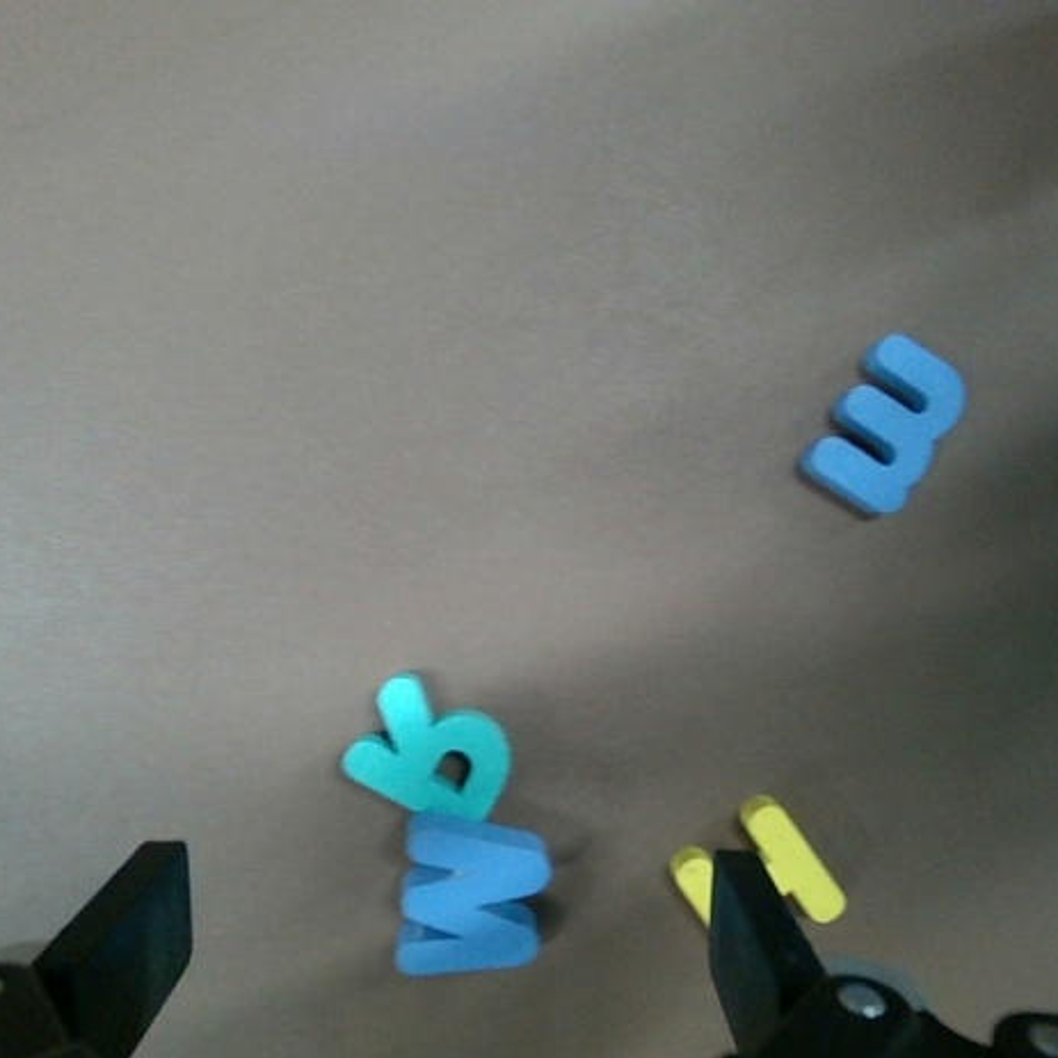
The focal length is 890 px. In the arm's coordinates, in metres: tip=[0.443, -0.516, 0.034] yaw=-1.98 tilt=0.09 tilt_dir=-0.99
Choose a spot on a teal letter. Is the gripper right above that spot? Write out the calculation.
Teal letter: pixel (428, 755)
Where the gripper would land: (454, 846)
Offset right in the picture ≈ -0.005 m
Offset up in the picture ≈ 0.019 m
Picture right, in the arm's axes = (cos(yaw), sin(yaw)) = (cos(-1.98), sin(-1.98)) = (-0.398, -0.917)
Picture up, in the arm's axes = (-sin(yaw), cos(yaw)) = (0.917, -0.398)
Move = offset right × picture right + offset up × picture up = -0.005 × (-0.398, -0.917) + 0.019 × (0.917, -0.398) = (0.019, -0.003) m
Goal = tip + move = (0.443, -0.516) + (0.019, -0.003) = (0.462, -0.519) m
Length of the move = √(0.019² + (-0.003)²) = 0.019 m
Lined up (within 0.02 m)? 0.019 < 0.02, so yes
